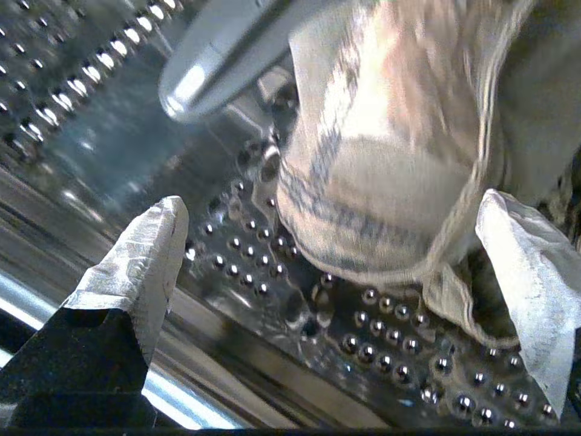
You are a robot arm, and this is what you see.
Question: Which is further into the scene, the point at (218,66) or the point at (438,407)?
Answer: The point at (218,66).

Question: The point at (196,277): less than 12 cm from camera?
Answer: No.

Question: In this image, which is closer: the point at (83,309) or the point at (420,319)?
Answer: The point at (83,309).

